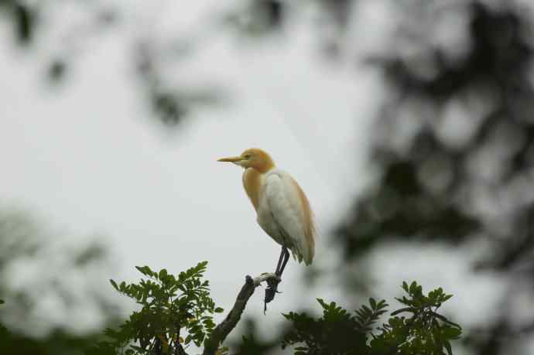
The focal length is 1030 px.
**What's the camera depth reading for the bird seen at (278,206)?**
8 feet

